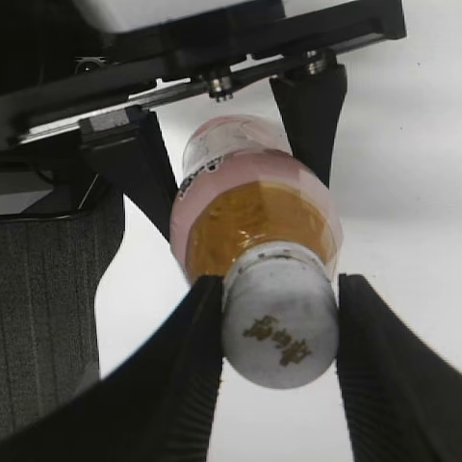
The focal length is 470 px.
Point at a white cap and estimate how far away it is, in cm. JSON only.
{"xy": [281, 313], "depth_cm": 10.7}
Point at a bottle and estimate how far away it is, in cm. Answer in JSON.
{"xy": [256, 223], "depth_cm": 13.9}
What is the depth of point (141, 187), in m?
0.176
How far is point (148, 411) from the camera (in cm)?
6.6
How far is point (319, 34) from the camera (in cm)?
17.6
